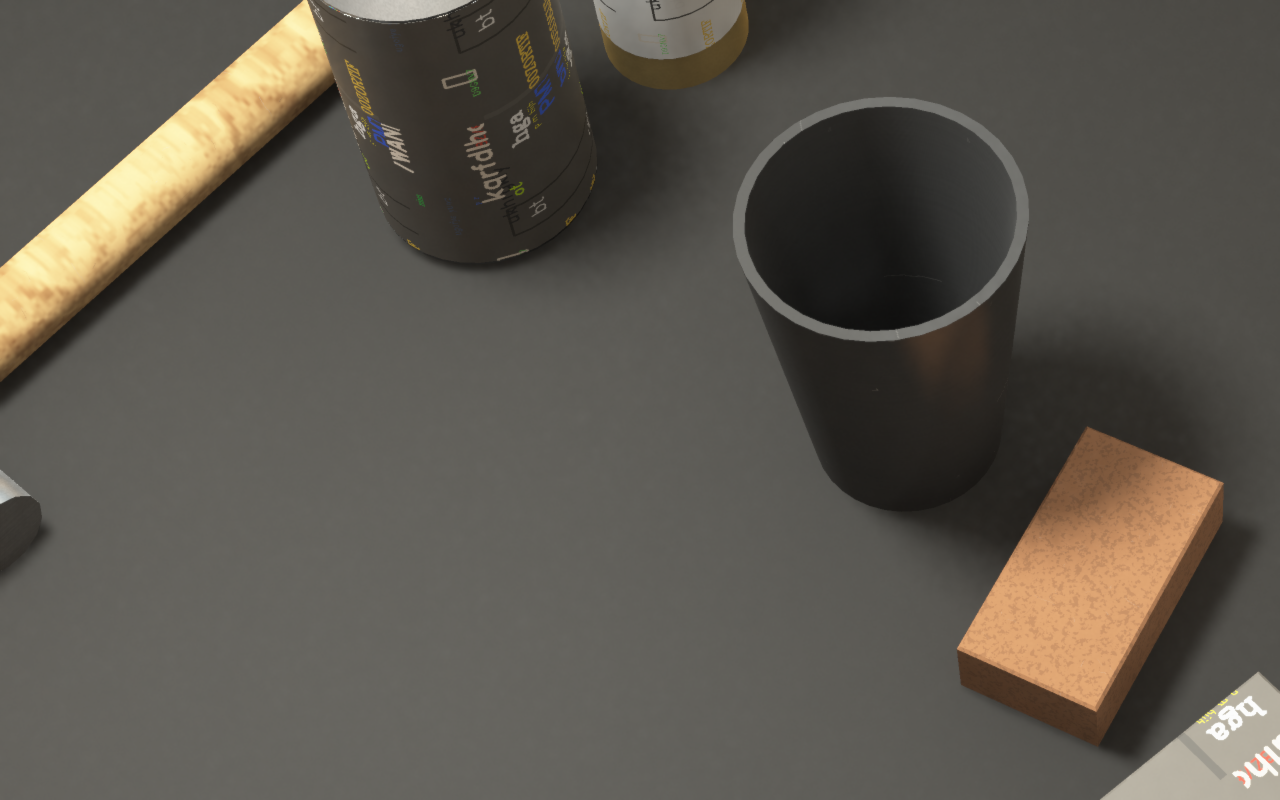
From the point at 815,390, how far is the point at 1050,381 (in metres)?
0.097

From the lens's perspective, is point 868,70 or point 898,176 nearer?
point 898,176

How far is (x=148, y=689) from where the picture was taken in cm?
89.2

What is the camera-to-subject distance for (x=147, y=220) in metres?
0.953

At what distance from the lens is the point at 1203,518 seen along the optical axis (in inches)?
33.52

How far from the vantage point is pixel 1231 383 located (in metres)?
0.896

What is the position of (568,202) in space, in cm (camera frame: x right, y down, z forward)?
(-2.1, -5.7, 94.2)

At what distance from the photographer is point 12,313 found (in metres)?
0.936

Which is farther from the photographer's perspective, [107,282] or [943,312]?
[107,282]

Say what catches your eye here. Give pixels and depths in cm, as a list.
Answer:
- cup [890,259]: 88.0 cm

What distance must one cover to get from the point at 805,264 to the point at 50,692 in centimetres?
23.8

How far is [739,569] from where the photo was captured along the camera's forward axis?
0.887m

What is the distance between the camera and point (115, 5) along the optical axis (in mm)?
1023

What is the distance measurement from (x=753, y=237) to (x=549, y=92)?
101 mm

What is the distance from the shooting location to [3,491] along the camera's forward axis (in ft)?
2.964

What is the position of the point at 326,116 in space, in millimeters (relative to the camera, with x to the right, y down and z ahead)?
(-95, -86, 988)

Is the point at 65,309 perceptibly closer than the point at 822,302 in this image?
No

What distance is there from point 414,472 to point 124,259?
0.112m
